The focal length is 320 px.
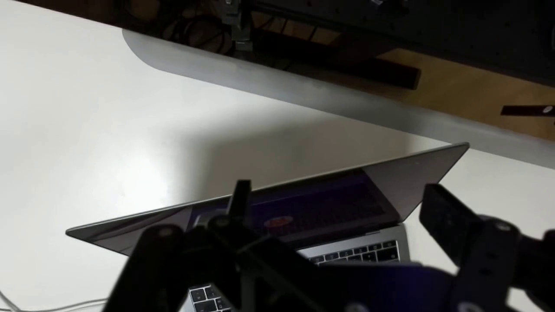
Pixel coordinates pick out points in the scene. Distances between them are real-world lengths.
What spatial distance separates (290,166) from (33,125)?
30.6 cm

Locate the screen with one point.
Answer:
(329, 203)

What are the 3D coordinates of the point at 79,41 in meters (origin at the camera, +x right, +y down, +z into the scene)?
(-0.226, -0.131, 0.358)

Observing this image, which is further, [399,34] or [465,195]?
[465,195]

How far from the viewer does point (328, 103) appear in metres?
0.386

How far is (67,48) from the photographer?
0.359 metres

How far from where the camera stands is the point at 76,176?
38.6 centimetres

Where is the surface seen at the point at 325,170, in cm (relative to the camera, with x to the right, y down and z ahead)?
(5.7, 1.6, 40.0)

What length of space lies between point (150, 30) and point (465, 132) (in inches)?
38.54

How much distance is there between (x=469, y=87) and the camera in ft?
3.652

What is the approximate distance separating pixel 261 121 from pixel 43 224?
0.983 ft

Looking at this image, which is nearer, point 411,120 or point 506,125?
point 411,120

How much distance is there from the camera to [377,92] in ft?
3.579

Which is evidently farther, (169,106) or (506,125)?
(506,125)

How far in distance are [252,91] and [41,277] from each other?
14.12 inches

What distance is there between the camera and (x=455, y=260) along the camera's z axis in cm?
13.2

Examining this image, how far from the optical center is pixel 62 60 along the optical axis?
1.185 ft

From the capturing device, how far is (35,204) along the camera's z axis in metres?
0.390
